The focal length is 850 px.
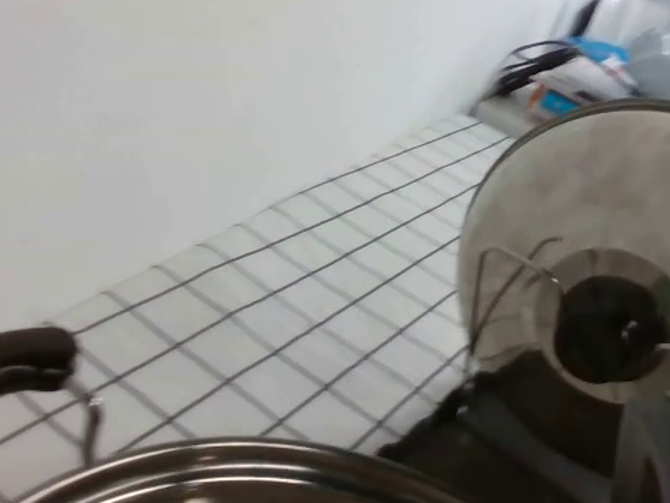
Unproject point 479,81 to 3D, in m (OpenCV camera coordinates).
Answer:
(0.155, -0.183, 0.911)

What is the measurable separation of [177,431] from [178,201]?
0.157 meters

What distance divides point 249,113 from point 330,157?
0.512ft

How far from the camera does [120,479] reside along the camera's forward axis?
271 mm

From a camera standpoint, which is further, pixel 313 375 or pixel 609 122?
pixel 313 375

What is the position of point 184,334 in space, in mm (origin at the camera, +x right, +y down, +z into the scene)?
(-99, 54, 565)

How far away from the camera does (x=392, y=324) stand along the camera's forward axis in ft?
2.095

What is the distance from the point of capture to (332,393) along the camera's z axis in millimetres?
553

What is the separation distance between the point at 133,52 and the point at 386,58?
0.968 ft

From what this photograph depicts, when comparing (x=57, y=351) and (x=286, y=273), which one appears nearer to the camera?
(x=57, y=351)

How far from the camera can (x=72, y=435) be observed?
18.40 inches

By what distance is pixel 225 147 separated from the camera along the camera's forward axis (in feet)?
1.895

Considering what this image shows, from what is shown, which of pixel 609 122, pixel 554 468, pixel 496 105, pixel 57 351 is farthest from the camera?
pixel 496 105

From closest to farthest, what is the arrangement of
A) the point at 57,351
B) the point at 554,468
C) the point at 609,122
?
the point at 57,351, the point at 609,122, the point at 554,468

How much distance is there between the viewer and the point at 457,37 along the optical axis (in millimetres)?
801

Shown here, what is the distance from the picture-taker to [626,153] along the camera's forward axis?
384 mm

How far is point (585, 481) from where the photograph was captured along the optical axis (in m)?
0.535

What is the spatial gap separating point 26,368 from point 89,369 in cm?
27.1

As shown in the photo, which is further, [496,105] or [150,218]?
[496,105]

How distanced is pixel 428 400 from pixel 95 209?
248mm

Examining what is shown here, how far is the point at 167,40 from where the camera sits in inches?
18.67

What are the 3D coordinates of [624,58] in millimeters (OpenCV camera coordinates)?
(351, -235, 1035)
